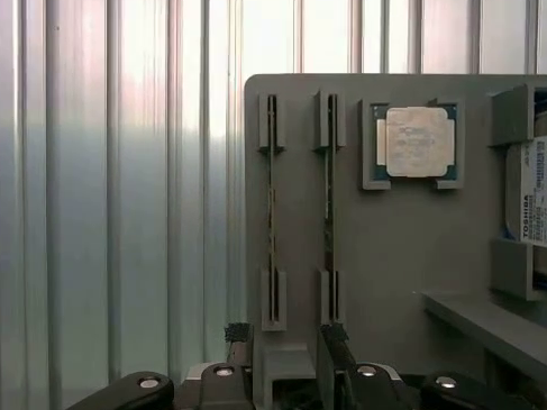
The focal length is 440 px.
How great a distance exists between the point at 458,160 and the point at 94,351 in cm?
26.7

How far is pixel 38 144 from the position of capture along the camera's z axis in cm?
28.4

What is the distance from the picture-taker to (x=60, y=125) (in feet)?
0.94

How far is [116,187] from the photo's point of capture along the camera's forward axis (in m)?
0.29

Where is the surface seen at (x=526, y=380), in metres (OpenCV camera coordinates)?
(0.149, 0.103, 0.262)

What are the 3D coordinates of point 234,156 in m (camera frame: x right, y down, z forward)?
(-0.026, -0.032, 0.292)

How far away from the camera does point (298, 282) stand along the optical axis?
28.5 cm

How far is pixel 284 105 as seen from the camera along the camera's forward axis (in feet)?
0.93

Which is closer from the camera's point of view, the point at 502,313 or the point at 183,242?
the point at 502,313

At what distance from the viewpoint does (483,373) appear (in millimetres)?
295

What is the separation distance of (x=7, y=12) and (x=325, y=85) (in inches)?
8.39

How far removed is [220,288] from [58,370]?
121 millimetres

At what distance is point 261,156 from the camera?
0.28m

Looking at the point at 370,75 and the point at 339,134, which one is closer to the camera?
the point at 339,134

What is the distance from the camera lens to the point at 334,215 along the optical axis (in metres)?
0.27

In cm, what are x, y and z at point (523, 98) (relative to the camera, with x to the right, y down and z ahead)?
(14.5, -6.2, 25.8)

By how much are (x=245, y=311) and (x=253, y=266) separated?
3.3cm

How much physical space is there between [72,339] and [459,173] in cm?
27.4

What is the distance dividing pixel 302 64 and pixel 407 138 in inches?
3.30

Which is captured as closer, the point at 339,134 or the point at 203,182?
the point at 339,134

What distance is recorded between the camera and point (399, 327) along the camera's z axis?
0.29 metres
